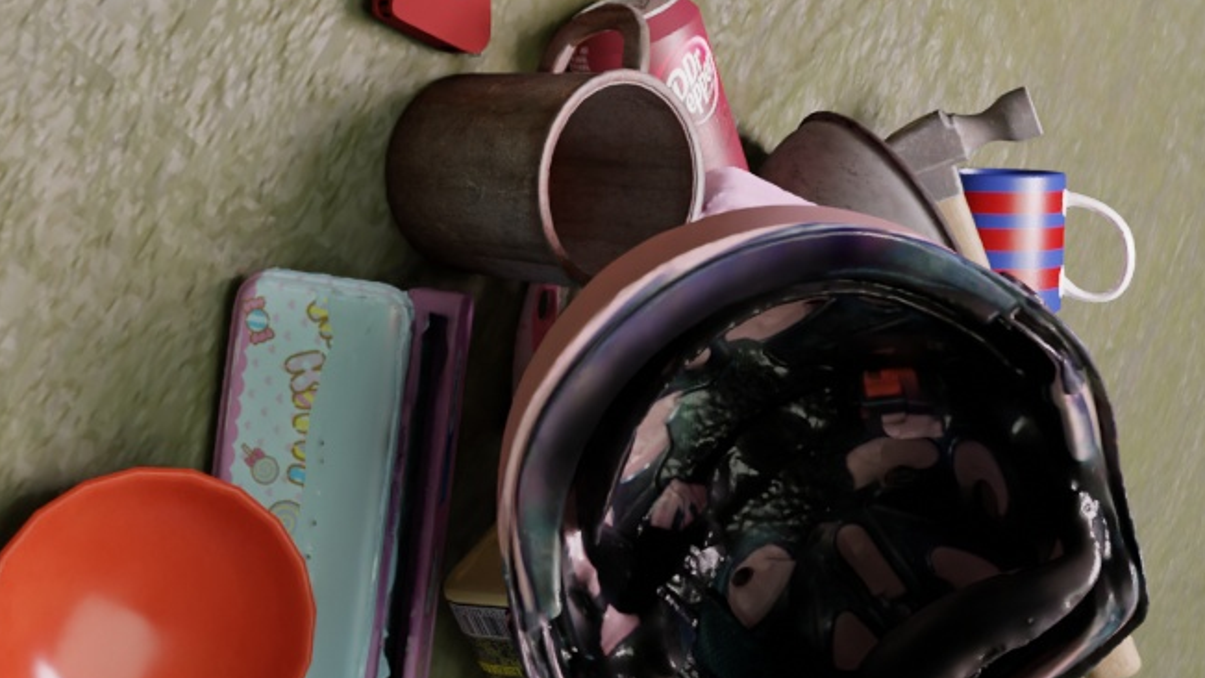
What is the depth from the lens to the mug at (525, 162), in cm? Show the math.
Edges: (402, 234), (683, 100)
Real span across the line of sight: about 13.0 cm
Apparent span = sqrt((683 - 402)^2 + (234 - 100)^2) = 311 px
Focal length: about 1700 px
Distance = focal length * real span / apparent span = 1700 * 13.0 / 311 = 71.1 cm
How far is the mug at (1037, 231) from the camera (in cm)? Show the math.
Edges: (960, 171), (1127, 290)
Real span across the line of sight: about 11.3 cm
Apparent span = sqrt((1127 - 960)^2 + (290 - 171)^2) = 205 px
Distance = focal length * real span / apparent span = 1700 * 11.3 / 205 = 93.7 cm
